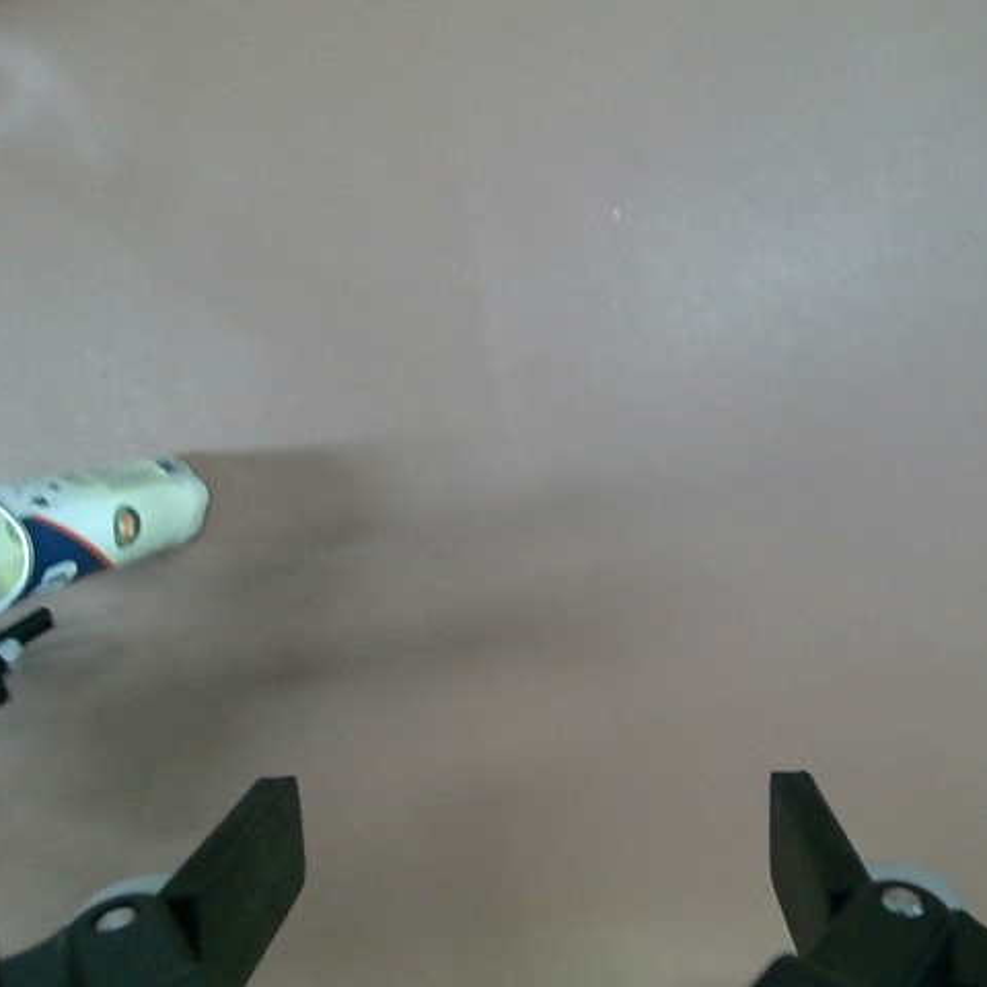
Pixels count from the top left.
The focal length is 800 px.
gap between jaw tips and the can? No need to be exact. Tell me briefly.
About 45cm from the can.

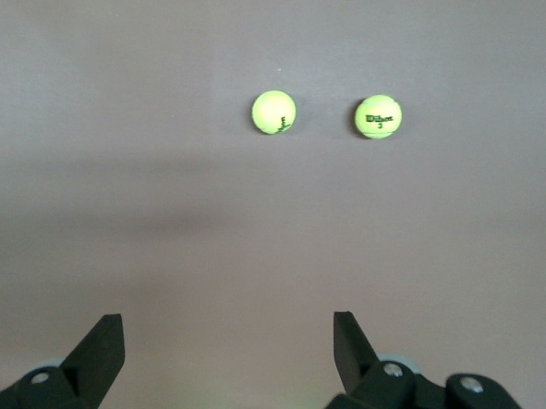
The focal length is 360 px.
gap between jaw tips and the tennis ball at <273, 108>? No need to be exact. Tell me briefly.
About 42cm from the tennis ball at <273, 108>.

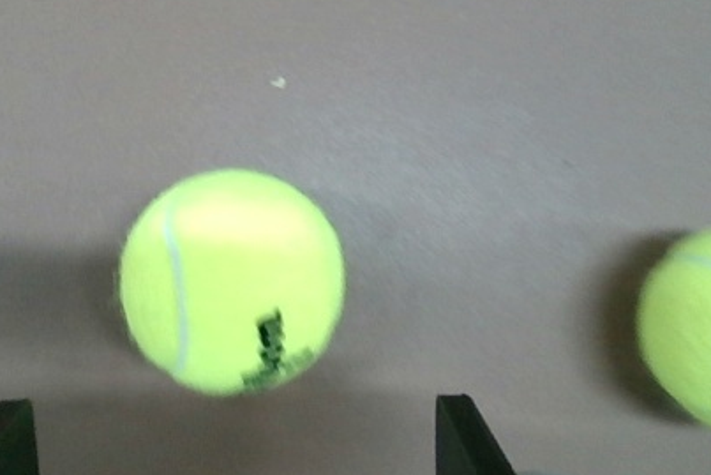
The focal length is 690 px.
gap between jaw tips and the tennis ball at <233, 267>? No need to be exact. Tell me briefly.
About 4cm from the tennis ball at <233, 267>.

